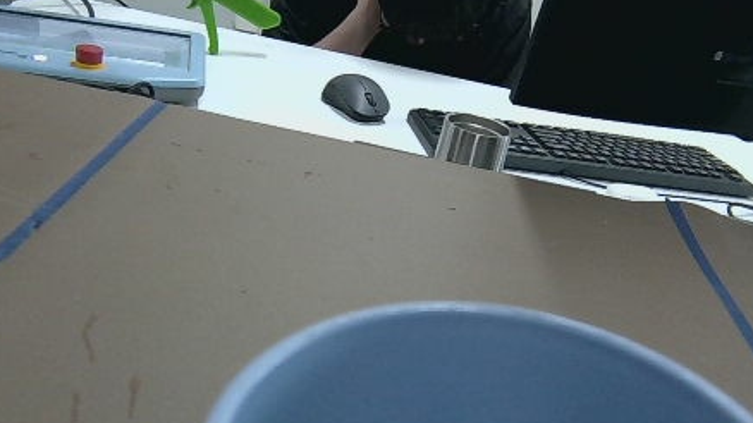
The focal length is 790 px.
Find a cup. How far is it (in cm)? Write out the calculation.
Location: (470, 140)
Edges: (439, 134), (507, 147)
Size in the image = √((507 - 439)² + (147 - 134)²) = 69 px
Physical size ≈ 5.6 cm
Depth = focal length × physical size / size in the image = 790 × 5.6 / 69 = 64.1 cm
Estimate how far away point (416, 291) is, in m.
0.429
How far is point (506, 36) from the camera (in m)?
1.425
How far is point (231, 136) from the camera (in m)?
0.575
